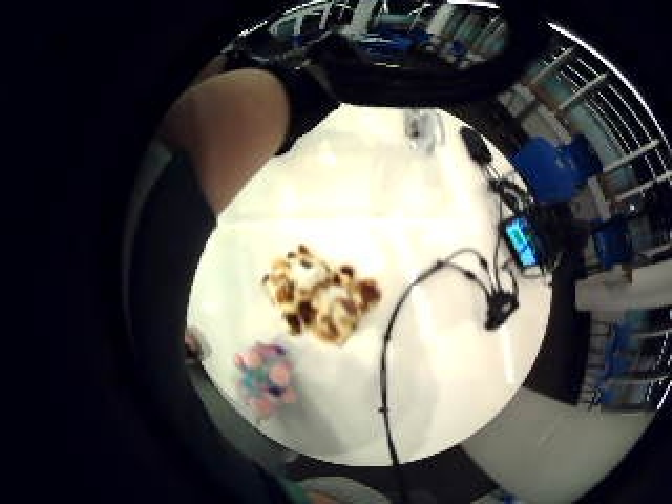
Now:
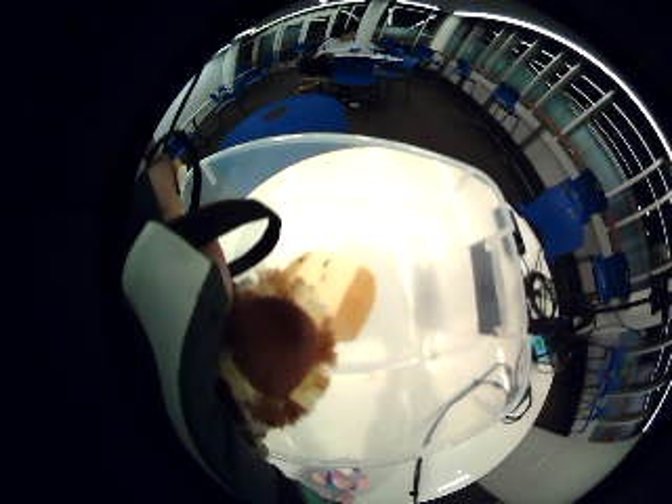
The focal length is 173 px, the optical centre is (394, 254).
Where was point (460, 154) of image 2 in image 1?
hidden
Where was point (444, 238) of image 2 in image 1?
[398, 127]
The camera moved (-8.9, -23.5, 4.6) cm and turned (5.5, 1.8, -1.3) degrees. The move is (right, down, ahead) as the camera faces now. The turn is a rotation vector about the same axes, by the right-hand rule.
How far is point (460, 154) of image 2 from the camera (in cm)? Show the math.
Match in image 1: hidden, so can't triangulate
Depth ≈ 182.2 cm
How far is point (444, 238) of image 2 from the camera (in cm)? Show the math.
Match in image 1: (398, 127)
Lens distortion: too large to triangulate
Depth ≈ 31.4 cm
